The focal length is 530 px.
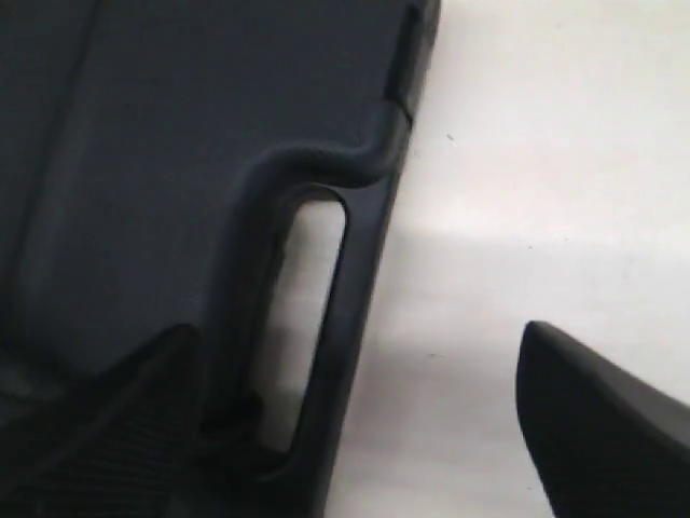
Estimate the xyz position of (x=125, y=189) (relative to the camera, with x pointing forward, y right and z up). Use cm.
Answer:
(18.2, -7.4, 1.7)

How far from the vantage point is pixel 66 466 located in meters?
0.062

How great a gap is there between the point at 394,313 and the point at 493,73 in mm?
109

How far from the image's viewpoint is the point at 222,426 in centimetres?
7.7

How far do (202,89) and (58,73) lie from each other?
55 mm

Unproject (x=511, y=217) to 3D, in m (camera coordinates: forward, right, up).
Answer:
(0.217, 0.068, 0.009)

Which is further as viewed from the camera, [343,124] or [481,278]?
[481,278]

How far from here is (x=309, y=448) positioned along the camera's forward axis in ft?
0.582

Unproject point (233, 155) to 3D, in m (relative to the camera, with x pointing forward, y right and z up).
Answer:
(0.178, -0.037, 0.028)

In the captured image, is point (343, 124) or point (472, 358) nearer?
point (472, 358)

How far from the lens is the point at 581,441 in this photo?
70 mm

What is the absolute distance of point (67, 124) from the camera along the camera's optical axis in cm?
18.9

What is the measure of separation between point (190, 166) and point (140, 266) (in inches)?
1.45

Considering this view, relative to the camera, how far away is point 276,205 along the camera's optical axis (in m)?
0.189

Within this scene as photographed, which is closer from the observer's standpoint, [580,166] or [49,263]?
[49,263]

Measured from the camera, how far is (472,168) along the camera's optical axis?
0.729 feet

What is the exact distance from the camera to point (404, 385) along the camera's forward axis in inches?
8.54

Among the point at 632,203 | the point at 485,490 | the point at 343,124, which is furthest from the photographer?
the point at 632,203

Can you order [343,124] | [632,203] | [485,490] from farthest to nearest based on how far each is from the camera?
[632,203] → [343,124] → [485,490]

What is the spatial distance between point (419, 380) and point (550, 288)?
6.4cm

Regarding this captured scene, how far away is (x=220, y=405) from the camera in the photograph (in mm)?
80

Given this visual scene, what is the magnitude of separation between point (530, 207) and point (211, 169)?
126 millimetres

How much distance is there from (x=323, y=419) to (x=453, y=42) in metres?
0.163
